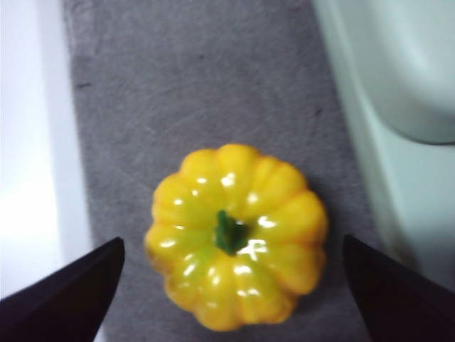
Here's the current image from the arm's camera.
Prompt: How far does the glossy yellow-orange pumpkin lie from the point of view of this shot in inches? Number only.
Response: 4.8

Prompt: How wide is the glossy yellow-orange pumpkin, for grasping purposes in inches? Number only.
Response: 2.8

